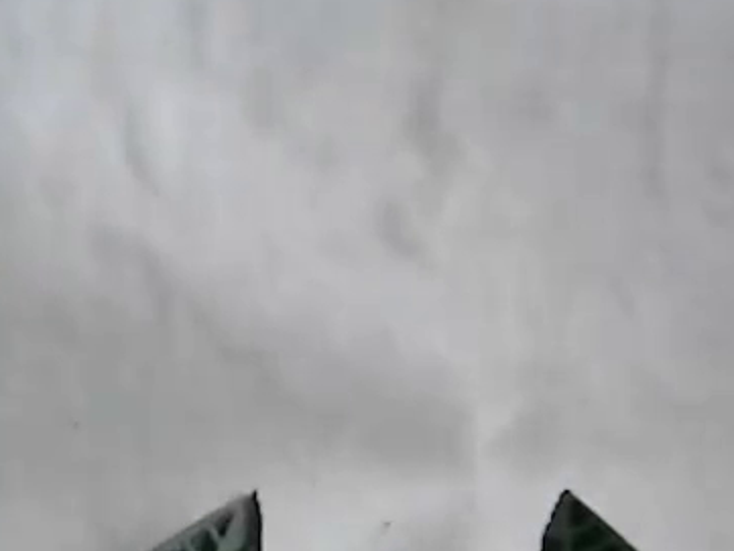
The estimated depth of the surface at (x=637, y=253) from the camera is 13.8cm.
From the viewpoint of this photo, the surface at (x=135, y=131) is 13.9cm away.
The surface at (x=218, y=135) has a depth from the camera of 13.9cm.
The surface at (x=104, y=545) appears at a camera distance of 14.6cm.
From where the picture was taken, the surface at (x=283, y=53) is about 13.7cm away.
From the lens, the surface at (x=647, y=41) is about 13.5cm away.
